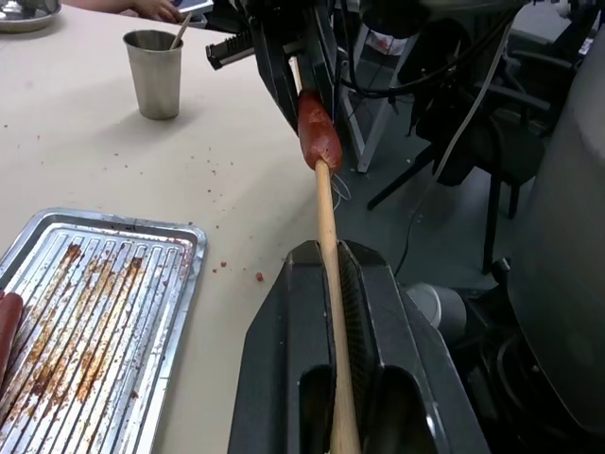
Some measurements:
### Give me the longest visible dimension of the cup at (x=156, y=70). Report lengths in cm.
9.9 cm.

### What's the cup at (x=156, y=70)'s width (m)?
0.052 m.

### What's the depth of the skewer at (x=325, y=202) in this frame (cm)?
11.7 cm.

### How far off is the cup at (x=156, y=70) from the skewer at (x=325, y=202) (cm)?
36.8 cm.

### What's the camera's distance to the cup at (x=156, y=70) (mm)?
404 mm.

